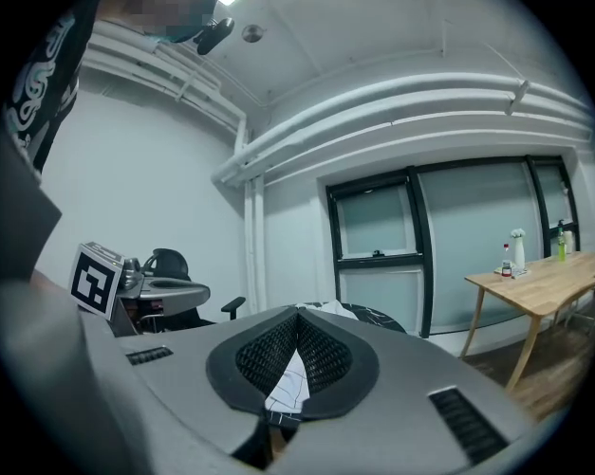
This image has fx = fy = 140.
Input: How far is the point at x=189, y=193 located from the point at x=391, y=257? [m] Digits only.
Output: 2.12
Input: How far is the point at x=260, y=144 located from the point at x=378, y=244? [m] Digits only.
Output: 1.43
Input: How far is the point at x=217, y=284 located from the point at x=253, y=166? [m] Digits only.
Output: 1.34
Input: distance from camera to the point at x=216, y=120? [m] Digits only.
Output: 1.28
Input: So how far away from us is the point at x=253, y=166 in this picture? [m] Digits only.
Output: 1.35
